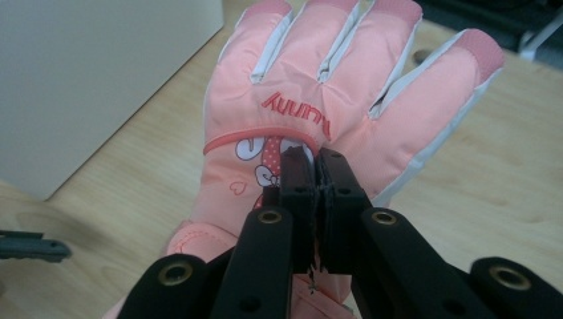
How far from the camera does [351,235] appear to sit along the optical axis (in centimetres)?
7.8

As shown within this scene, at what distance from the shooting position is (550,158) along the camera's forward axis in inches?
12.56

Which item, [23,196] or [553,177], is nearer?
[23,196]

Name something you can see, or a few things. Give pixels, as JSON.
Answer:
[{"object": "pink ski glove", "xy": [319, 100]}]

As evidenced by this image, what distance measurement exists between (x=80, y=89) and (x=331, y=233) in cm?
23.9

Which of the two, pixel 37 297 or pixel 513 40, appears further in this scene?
pixel 513 40

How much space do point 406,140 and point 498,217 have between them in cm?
22.9

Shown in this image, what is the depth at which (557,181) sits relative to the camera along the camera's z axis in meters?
0.304

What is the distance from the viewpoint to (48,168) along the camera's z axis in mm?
232

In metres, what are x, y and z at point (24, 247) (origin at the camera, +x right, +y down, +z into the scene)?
(-0.152, 0.053, 0.170)

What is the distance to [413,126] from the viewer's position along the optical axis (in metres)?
0.124

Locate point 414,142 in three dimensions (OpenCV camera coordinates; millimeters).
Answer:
(57, -7, 123)

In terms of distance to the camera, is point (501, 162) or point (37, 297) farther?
point (501, 162)

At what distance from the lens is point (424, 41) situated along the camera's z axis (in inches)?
15.80

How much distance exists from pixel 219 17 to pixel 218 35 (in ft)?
0.068

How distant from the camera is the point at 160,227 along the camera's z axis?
24.3cm

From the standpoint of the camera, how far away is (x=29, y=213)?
0.239m

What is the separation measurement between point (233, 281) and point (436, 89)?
11.8cm
